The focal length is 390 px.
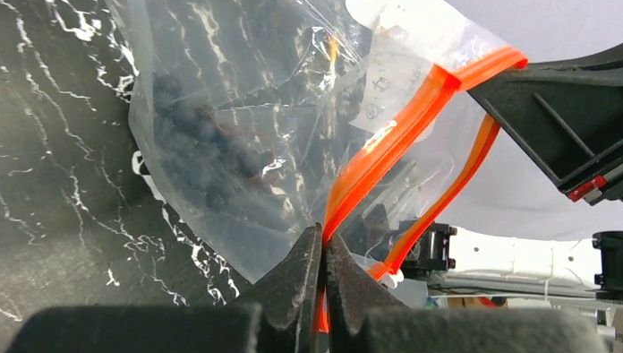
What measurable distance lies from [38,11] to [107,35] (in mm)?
49

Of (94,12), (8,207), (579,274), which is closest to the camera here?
(8,207)

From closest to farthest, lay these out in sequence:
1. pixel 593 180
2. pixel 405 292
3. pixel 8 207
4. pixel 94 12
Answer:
pixel 593 180 → pixel 8 207 → pixel 94 12 → pixel 405 292

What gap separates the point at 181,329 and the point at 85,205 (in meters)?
0.310

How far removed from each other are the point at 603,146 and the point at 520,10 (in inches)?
20.35

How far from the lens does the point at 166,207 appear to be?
0.353 meters

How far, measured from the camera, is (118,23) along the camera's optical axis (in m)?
0.330

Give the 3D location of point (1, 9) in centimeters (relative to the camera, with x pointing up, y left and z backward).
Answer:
(11.1, 20.5, -26.6)

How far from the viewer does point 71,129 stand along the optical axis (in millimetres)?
295

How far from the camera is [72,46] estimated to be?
301 millimetres

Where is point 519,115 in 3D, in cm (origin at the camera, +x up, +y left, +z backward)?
(3.4, -11.7, -21.2)

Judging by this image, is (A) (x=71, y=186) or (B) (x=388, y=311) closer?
(B) (x=388, y=311)

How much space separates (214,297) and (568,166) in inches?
12.86

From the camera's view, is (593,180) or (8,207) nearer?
(593,180)

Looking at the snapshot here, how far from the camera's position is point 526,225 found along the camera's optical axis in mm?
754

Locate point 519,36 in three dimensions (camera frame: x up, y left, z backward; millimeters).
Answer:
(234, -348, -633)

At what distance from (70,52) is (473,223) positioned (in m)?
0.766

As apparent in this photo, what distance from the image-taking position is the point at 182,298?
0.359 m

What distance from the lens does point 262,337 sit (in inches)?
1.57

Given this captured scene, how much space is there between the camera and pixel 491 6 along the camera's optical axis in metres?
0.639

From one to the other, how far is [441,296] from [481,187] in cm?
29.1

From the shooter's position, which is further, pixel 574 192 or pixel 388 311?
pixel 574 192

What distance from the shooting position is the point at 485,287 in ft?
2.441
